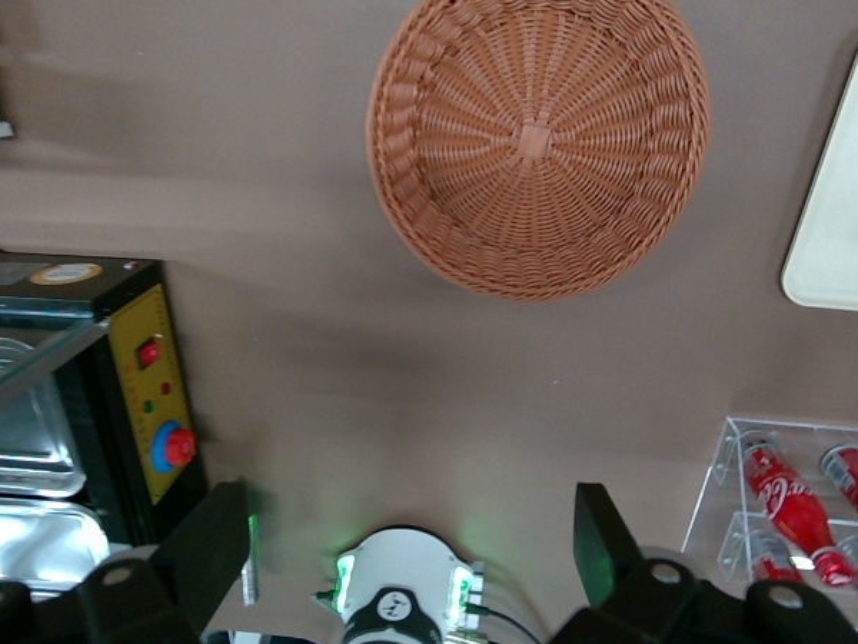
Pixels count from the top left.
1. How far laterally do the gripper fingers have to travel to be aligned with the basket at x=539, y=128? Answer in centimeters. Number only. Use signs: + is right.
9.2
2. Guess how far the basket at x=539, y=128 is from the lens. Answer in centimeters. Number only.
51.8
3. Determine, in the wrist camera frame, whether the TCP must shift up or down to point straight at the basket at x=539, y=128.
up
